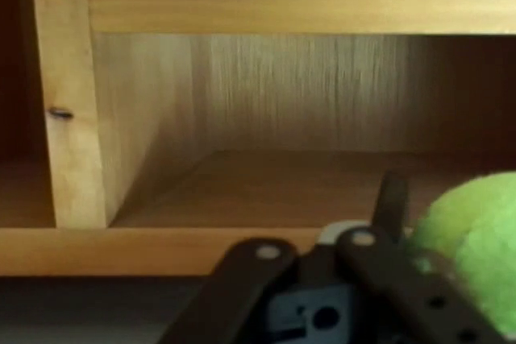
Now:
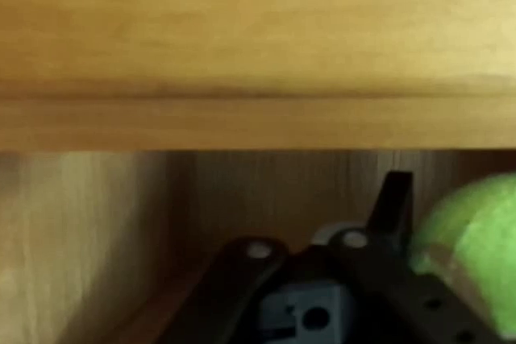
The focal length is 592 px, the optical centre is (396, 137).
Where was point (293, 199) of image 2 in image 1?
[291, 107]
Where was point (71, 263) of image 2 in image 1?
[138, 127]
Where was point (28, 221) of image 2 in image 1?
[116, 88]
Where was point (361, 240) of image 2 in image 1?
on the gripper
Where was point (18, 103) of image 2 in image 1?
out of view
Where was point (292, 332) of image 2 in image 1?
on the gripper
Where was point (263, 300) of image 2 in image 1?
on the gripper
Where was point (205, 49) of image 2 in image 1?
out of view
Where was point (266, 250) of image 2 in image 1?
on the gripper
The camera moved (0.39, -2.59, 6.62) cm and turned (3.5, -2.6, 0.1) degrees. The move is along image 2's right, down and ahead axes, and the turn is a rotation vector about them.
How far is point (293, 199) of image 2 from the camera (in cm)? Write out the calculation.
In image 1: (291, 107)
Lens distortion: small
Without the rotation = (291, 107) rotated by (-3.5, 2.6, -0.1) degrees = (319, 143)
Disparity in y = 143 - 199 = -56 px
Pixels from centre = 143 - 137 = 6 px
Depth = (focal length * move down - pixels from centre * move ahead) / disparity = (592 * (-2.59) - 6 * 6.62) / (-56) = (-1533.28 - 39.72) / (-56) = -1573 / (-56) = 28.1 cm
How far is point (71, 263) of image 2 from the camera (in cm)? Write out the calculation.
In image 1: (138, 127)
Lens distortion: small
Without the rotation = (138, 127) rotated by (-3.5, 2.6, -0.1) degrees = (169, 163)
Disparity in y = 163 - 263 = -100 px
Pixels from centre = 163 - 137 = 26 px
Depth = (focal length * move down - pixels from centre * move ahead) / disparity = (592 * (-2.59) - 26 * 6.62) / (-100) = (-1533.28 - 172.12) / (-100) = -1705.4 / (-100) = 17.1 cm
